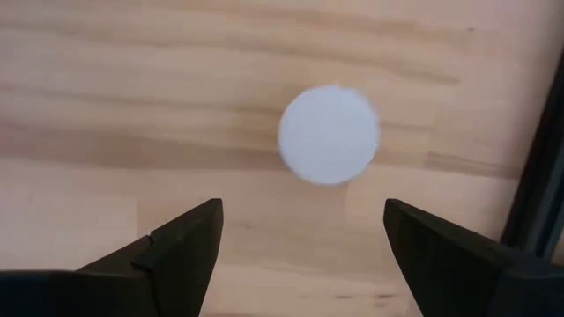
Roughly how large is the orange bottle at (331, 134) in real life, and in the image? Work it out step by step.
Real span: about 4.6 cm
Edge pixels: (278, 134), (380, 134)
Span in pixels = 380 - 278 = 102 px
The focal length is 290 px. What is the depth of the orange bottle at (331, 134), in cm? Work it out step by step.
Depth = focal length * real span / span in pixels = 290 * 4.6 / 102 = 13.1 cm
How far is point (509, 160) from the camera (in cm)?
19.6
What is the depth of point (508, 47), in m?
0.180
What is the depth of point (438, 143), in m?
0.195
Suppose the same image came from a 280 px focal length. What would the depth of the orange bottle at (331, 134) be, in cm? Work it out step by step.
Depth = focal length * real span / span in pixels = 280 * 4.6 / 102 = 12.6 cm
